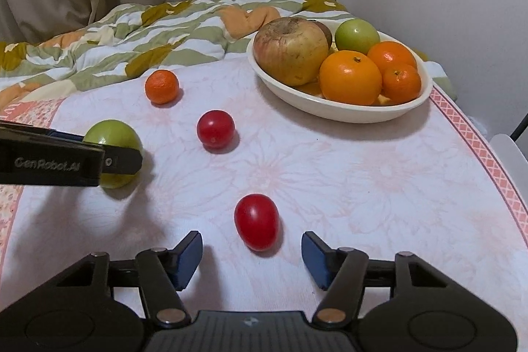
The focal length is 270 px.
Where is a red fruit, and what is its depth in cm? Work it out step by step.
Pixel: (257, 221)
Opposite edges: (257, 194), (257, 251)
Span in the image = 251 - 194 = 57 px
Real span ≈ 3.4 cm
Distance from the camera = focal length * real span / span in the image = 270 * 3.4 / 57 = 16.1 cm
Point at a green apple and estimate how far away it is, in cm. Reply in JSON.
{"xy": [356, 35], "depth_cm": 26.2}
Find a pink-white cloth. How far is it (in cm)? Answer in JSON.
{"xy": [415, 182], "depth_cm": 19.0}
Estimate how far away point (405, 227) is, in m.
0.167
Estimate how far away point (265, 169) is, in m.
0.208
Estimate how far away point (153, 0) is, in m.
1.138
